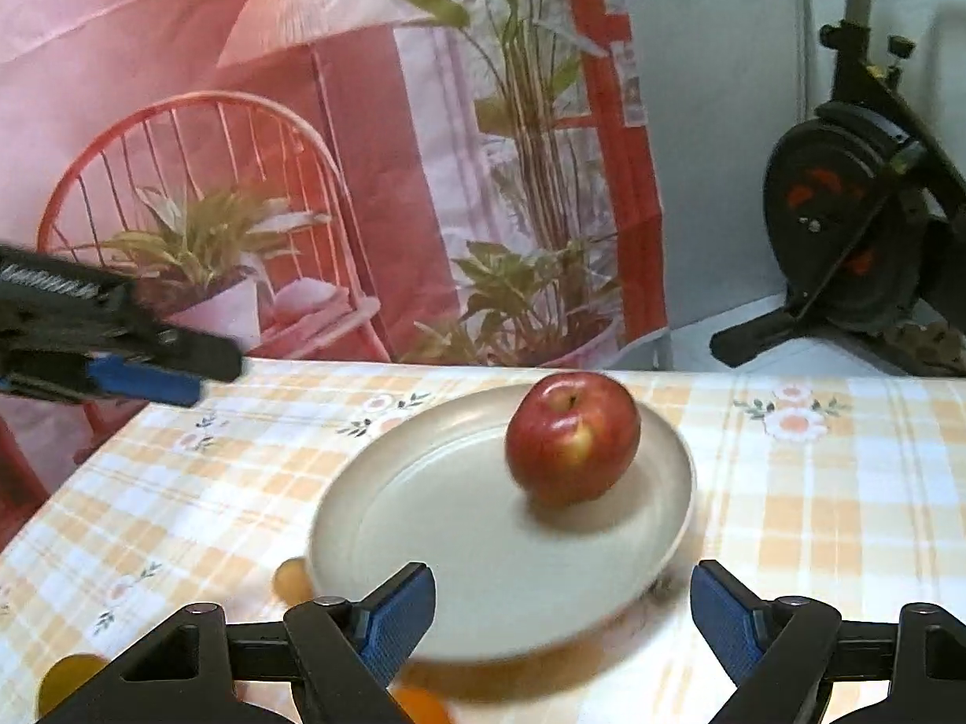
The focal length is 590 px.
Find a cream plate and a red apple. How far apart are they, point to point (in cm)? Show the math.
Cream plate: pixel (433, 513), depth ≈ 31.1 cm
Red apple: pixel (573, 436), depth ≈ 26.2 cm
Gap in the image plane ≈ 8.5 cm
Depth gap = 31.1 - 26.2 = 4.9 cm
Straight-line distance = √(gap in the image plane² + depth gap²) = √(8.5² + 4.9²) = 9.8 cm
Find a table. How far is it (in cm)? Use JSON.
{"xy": [905, 513], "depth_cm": 25.2}
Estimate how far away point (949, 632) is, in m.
0.074
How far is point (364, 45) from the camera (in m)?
0.575
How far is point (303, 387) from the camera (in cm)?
47.9
